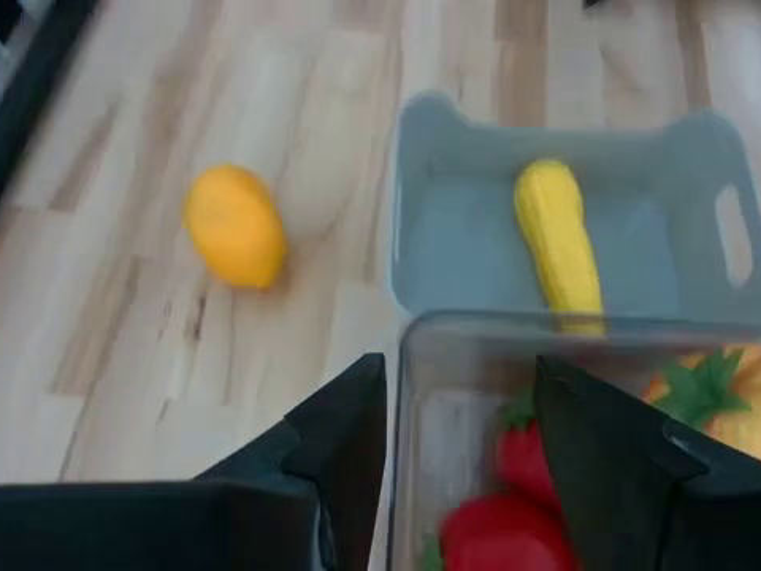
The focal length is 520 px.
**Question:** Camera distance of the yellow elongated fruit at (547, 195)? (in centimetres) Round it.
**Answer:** 31 cm

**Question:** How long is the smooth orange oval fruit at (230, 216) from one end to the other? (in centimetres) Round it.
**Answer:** 7 cm

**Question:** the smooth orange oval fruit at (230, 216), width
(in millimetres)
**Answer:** 48 mm

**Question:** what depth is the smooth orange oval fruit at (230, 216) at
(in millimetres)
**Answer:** 283 mm

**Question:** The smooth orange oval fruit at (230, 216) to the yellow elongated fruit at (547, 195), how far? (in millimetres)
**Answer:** 186 mm

